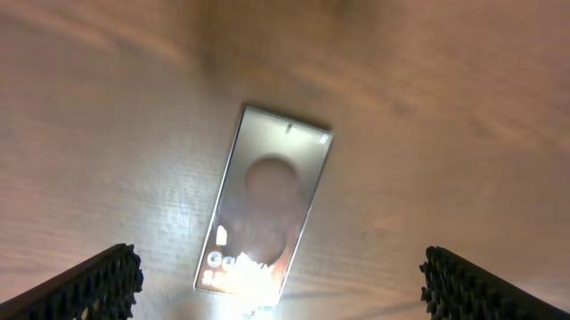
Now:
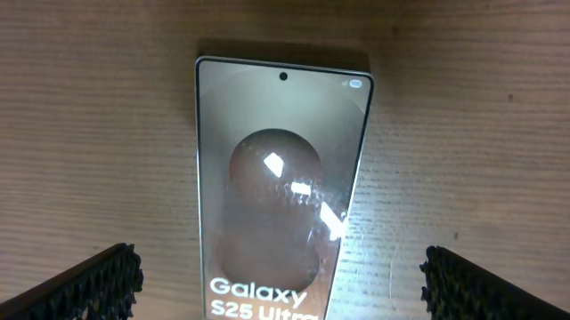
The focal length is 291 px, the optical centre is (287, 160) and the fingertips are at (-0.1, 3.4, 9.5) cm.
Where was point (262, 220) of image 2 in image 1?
[256, 212]
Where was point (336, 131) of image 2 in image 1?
[309, 163]
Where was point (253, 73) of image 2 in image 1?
[274, 122]
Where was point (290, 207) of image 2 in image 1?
[276, 206]
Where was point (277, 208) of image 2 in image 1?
[269, 206]
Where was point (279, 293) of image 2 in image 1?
[255, 265]
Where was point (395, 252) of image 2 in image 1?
[329, 242]
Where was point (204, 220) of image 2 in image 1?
[219, 208]
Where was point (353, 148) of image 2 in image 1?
[316, 175]
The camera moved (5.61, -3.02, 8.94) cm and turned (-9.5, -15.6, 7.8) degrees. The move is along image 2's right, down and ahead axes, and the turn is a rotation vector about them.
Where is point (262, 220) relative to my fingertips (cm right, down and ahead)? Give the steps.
In image 1: (256, 212)
Lens distortion: small
Without the rotation = (256, 212) rotated by (9.5, 15.6, -7.8) degrees = (340, 162)
Shift in x = 340 - 262 = 78 px
Pixels from centre = 340 - 287 = 53 px
Depth = (focal length × move right - pixels from centre × move ahead) / shift = (291 × 5.61 - 53 × 8.94) / 78 = (1632.51 - 473.82) / 78 = 1158.69 / 78 = 14.9 cm
Right of the camera = (x - centre x) × depth / focal length = (262 - 287) × 14.9 / 291 = -1.3 cm
Down from the camera = (y - centre y) × depth / focal length = (220 - 160) × 14.9 / 291 = 3.1 cm
Offset = (right, down, depth) - fingertips = (-1.3, 3.1, 14.9) - (-0.1, 3.4, 9.5) = (-1.2, -0.3, 5.4) cm
Would closing now pinch that exact spot? no
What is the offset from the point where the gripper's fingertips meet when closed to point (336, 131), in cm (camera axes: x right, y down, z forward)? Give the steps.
In image 1: (309, 163)
Lens distortion: small
Without the rotation = (309, 163) rotated by (9.5, 15.6, -7.8) degrees = (390, 104)
Shift in x = 390 - 336 = 54 px
Pixels from centre = 390 - 287 = 103 px
Depth = (focal length × move right - pixels from centre × move ahead) / shift = (291 × 5.61 - 103 × 8.94) / 54 = (1632.51 - 920.82) / 54 = 711.69 / 54 = 13.2 cm
Right of the camera = (x - centre x) × depth / focal length = (336 - 287) × 13.2 / 291 = 2.2 cm
Down from the camera = (y - centre y) × depth / focal length = (131 - 160) × 13.2 / 291 = -1.3 cm
Offset = (right, down, depth) - fingertips = (2.2, -1.3, 13.2) - (-0.1, 3.4, 9.5) = (2.3, -4.7, 3.7) cm
Would closing now pinch that exact spot? no
